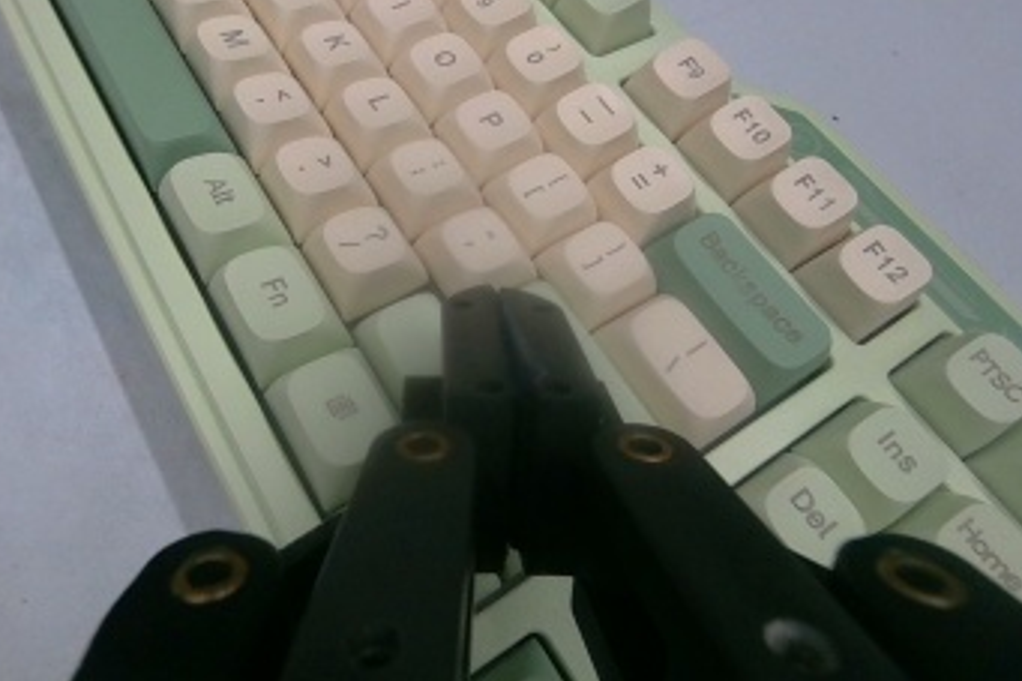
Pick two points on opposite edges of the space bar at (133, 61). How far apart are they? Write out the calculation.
Real size ≈ 1.7 cm
Edges: (97, 81), (171, 42)
Apparent size = √((171 - 97)² + (81 - 42)²) = 84 px
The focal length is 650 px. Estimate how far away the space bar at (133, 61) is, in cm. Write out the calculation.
Depth = focal length · real size / apparent size = 650 · 1.7 / 84 = 13.2 cm
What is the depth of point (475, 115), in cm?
13.4
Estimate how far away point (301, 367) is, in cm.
10.4
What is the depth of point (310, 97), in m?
0.14
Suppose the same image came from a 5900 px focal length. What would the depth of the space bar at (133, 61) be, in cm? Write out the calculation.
Depth = focal length · real size / apparent size = 5900 · 1.7 / 84 = 119.4 cm
